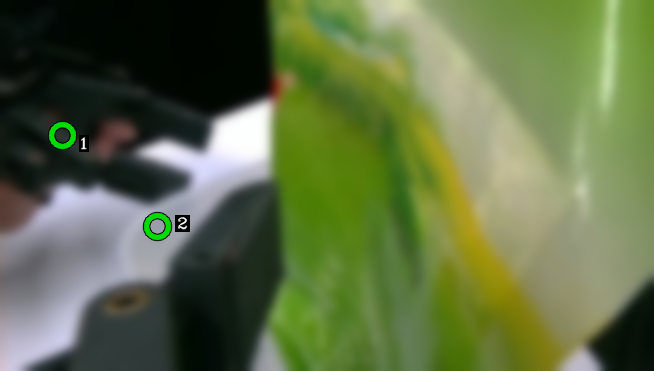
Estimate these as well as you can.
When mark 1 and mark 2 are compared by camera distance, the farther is mark 1.
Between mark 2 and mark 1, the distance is 8.5 centimeters.
